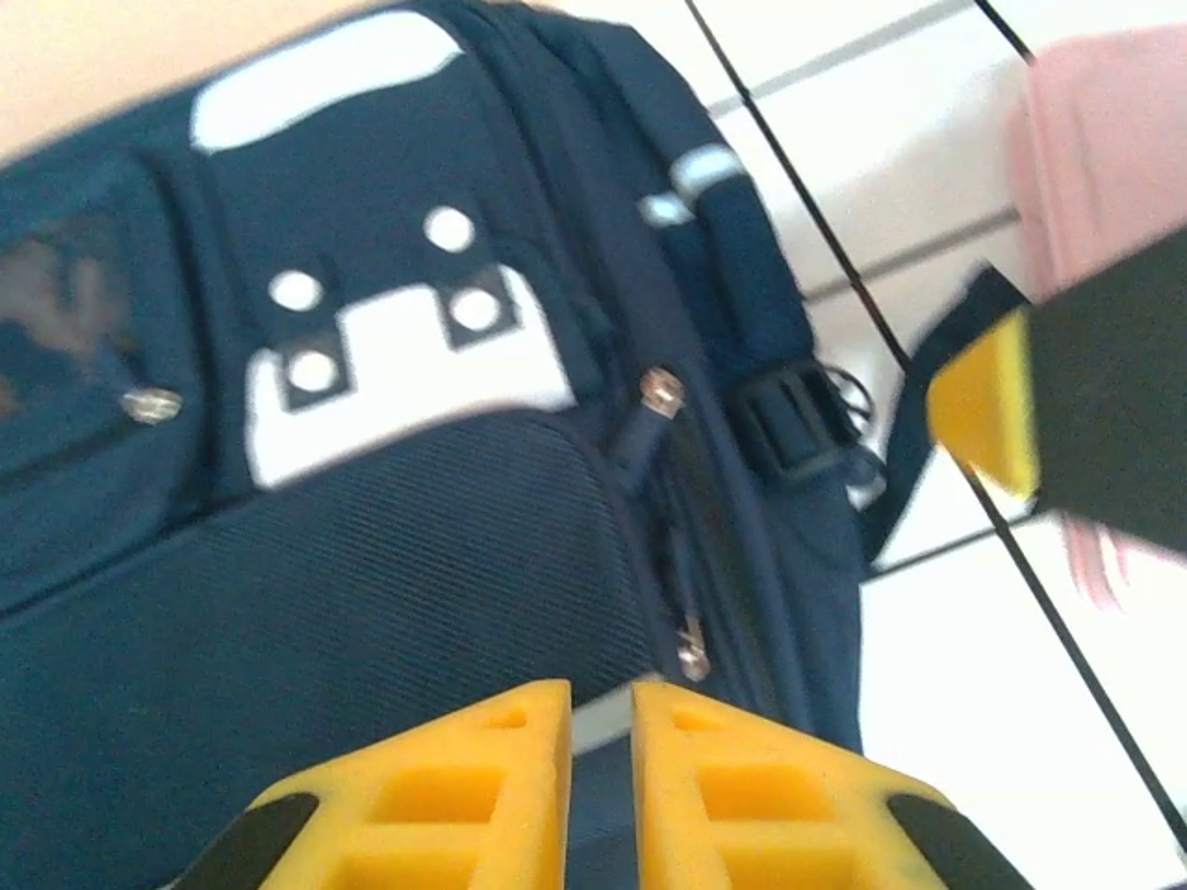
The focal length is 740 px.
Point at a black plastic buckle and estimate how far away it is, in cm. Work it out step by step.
Location: (798, 431)
Edge pixels: (772, 371), (818, 474)
Span in the image = sqrt((818 - 772)**2 + (474 - 371)**2) = 113 px
Real span ~ 3.4 cm
Distance = focal length * real span / span in the image = 740 * 3.4 / 113 = 22.3 cm
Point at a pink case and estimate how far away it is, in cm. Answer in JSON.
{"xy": [1098, 130], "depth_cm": 23.2}
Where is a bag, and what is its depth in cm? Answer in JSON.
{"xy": [418, 399], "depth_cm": 23.7}
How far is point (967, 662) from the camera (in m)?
0.216
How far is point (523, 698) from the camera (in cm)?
8.5
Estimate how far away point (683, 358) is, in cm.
22.2
